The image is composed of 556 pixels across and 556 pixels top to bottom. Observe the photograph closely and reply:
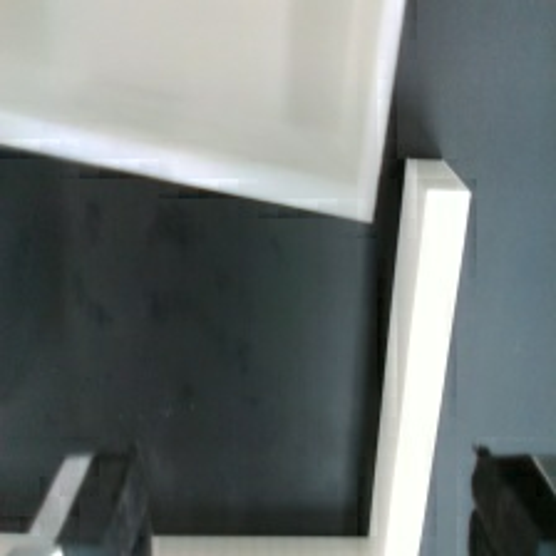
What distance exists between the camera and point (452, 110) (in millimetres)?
204

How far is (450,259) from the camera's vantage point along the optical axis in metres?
0.189

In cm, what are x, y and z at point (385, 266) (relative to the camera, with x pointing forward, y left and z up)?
(22.4, -5.9, 0.2)

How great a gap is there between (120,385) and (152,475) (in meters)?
0.041

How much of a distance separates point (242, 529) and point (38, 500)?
0.429 feet

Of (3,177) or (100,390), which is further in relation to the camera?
(100,390)

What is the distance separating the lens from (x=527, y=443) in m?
0.258

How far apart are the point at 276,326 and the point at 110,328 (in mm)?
95

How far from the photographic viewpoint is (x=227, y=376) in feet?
0.776

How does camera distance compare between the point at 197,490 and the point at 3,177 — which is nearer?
the point at 3,177

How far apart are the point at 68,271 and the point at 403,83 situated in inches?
7.38

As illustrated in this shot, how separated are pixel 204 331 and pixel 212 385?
0.071ft

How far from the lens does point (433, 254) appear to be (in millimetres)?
189

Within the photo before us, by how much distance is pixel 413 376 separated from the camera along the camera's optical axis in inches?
8.14

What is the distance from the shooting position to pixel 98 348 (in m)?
0.228

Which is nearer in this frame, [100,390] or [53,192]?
[53,192]

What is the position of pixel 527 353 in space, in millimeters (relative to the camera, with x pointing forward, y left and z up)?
(241, -151, -28)

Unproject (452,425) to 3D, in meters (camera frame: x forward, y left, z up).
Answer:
(0.252, -0.109, -0.055)

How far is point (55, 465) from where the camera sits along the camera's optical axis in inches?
9.69

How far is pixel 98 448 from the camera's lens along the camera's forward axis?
0.802 ft

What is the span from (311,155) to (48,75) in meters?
0.134
